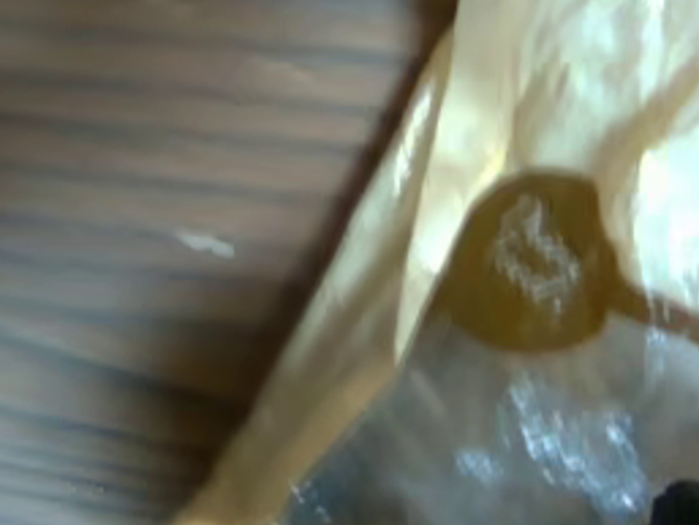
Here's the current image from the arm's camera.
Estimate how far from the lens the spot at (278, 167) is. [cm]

12.9 cm

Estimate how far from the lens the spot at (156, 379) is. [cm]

13.9 cm

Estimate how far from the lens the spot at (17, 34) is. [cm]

11.6 cm

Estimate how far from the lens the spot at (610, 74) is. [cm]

13.2 cm

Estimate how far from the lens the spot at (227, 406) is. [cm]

14.2 cm

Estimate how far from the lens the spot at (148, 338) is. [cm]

13.6 cm

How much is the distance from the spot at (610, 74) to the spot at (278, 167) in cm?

5.0 cm

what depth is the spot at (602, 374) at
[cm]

14.8 cm

